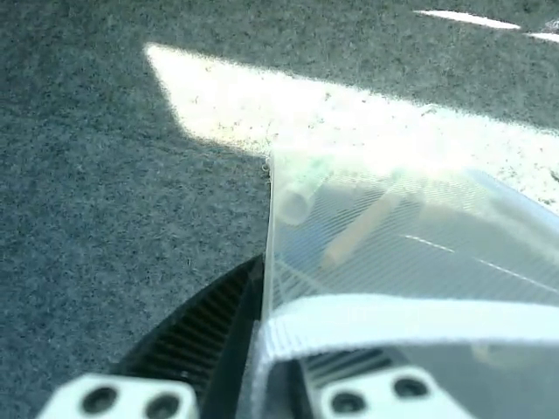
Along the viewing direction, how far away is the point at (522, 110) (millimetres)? The point at (522, 110) sits about 280 mm away.
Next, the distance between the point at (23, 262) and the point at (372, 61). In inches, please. Roughly 11.2 in in a straight line.
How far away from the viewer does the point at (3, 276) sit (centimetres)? Estimated at 27.3 cm.
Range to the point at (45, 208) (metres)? Around 0.278 m.
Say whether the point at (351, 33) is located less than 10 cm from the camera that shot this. no
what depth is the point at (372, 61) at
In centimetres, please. Approximately 28.6 cm.
